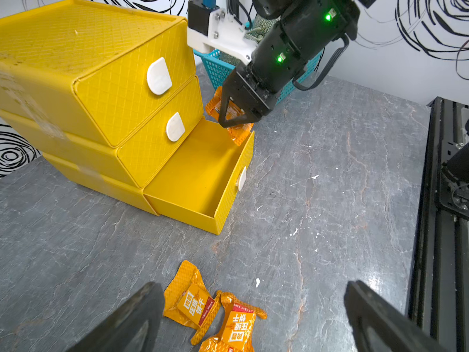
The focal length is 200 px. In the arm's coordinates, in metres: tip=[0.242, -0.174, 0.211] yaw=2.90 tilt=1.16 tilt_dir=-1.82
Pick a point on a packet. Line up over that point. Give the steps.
Packet: pixel (191, 307)
Going straight down, the gripper lands at: (250, 326)
Offset right in the image ≈ -0.076 m
Offset up in the image ≈ 0.018 m
Image right, in the arm's axes = (cos(yaw), sin(yaw)) = (cos(2.90), sin(2.90)) = (-0.971, 0.239)
Image up, in the arm's axes = (-sin(yaw), cos(yaw)) = (-0.239, -0.971)
Move = offset right × image right + offset up × image up = -0.076 × (-0.971, 0.239) + 0.018 × (-0.239, -0.971) = (0.069, -0.036) m
New position = tip + move = (0.242, -0.174) + (0.069, -0.036) = (0.311, -0.210) m
Distance to move = √(0.069² + (-0.036)²) = 0.078 m
Lined up before the move (within 0.02 m)? 0.078 ≥ 0.02, so no
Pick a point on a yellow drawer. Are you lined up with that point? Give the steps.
Yellow drawer: pixel (64, 59)
Going straight down, the gripper lands at: (250, 326)
Offset right in the image ≈ -0.191 m
Offset up in the image ≈ 0.191 m
Image right, in the arm's axes = (cos(yaw), sin(yaw)) = (cos(2.90), sin(2.90)) = (-0.971, 0.239)
Image up, in the arm's axes = (-sin(yaw), cos(yaw)) = (-0.239, -0.971)
Move = offset right × image right + offset up × image up = -0.191 × (-0.971, 0.239) + 0.191 × (-0.239, -0.971) = (0.140, -0.231) m
New position = tip + move = (0.242, -0.174) + (0.140, -0.231) = (0.382, -0.405) m
Distance to move = √(0.140² + (-0.231)²) = 0.270 m
Lined up (within 0.02 m)? 0.270 ≥ 0.02, so no
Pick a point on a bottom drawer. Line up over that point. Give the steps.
Bottom drawer: pixel (191, 191)
Going straight down, the gripper lands at: (250, 326)
Offset right in the image ≈ -0.112 m
Offset up in the image ≈ 0.195 m
Image right, in the arm's axes = (cos(yaw), sin(yaw)) = (cos(2.90), sin(2.90)) = (-0.971, 0.239)
Image up, in the arm's axes = (-sin(yaw), cos(yaw)) = (-0.239, -0.971)
Move = offset right × image right + offset up × image up = -0.112 × (-0.971, 0.239) + 0.195 × (-0.239, -0.971) = (0.062, -0.216) m
New position = tip + move = (0.242, -0.174) + (0.062, -0.216) = (0.304, -0.390) m
Distance to move = √(0.062² + (-0.216)²) = 0.225 m
Lined up before the move (within 0.02 m)? 0.225 ≥ 0.02, so no
